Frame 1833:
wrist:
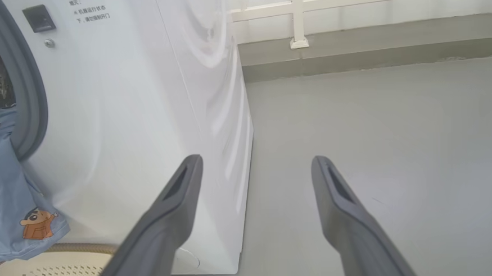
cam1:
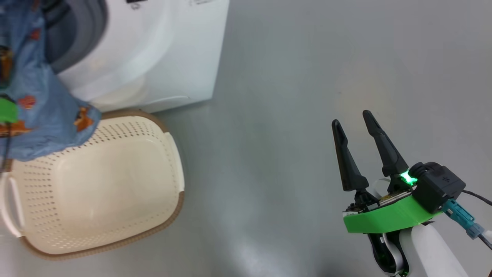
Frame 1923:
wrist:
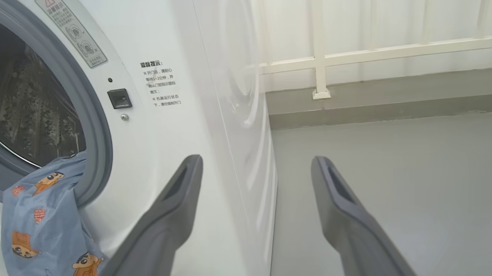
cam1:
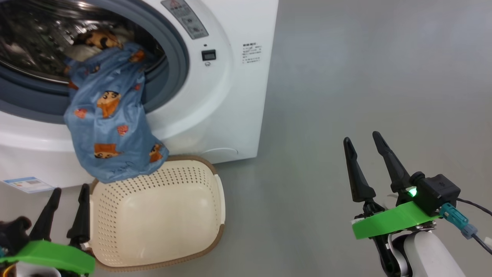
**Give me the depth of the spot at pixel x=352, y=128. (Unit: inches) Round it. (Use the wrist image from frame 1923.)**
37

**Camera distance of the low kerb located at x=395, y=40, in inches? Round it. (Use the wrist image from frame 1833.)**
34

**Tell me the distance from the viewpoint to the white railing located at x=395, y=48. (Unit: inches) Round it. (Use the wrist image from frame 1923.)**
35

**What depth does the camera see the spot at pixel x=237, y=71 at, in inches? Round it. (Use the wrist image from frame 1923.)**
15

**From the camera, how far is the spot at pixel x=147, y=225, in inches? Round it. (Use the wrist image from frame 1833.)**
3

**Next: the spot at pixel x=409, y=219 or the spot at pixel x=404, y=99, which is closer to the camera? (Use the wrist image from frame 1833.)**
spot at pixel x=409, y=219

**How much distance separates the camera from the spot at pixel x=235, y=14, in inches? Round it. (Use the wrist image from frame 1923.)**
16

